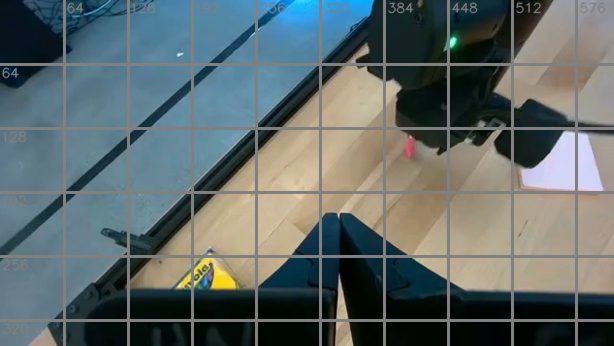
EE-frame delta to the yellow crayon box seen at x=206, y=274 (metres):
left 0.122, down 0.159 and forward 0.182
